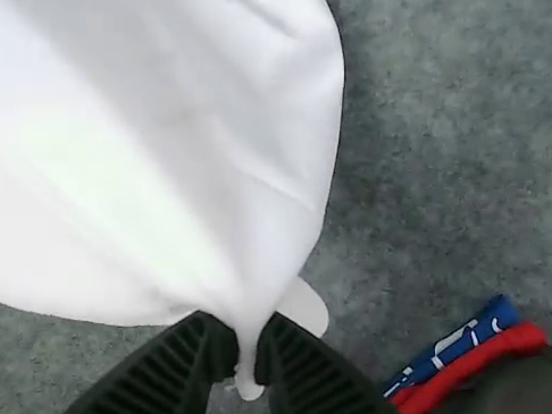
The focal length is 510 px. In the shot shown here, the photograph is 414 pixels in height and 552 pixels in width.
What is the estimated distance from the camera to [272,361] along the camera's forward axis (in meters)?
0.109

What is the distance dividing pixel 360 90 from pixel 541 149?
114 mm

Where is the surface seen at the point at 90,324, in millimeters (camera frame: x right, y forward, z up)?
(-95, 259, -60)

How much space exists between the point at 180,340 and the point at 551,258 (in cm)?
27.5

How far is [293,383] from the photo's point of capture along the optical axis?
99 mm

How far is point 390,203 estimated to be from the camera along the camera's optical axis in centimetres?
28.4

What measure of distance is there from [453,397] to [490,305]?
6.4 centimetres

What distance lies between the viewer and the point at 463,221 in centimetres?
29.6

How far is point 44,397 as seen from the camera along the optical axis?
0.852 feet

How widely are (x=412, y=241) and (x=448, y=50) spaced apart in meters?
0.103

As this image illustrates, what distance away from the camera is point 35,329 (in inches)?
9.98

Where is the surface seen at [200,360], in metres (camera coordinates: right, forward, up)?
(-0.016, 0.106, -0.032)

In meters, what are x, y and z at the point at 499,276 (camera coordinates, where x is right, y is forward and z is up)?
(0.132, 0.307, -0.041)

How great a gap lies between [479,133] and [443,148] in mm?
23

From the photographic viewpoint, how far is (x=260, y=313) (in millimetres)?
130

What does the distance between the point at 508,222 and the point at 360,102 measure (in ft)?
0.377

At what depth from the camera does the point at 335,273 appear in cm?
28.4

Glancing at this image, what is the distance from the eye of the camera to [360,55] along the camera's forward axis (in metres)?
0.267
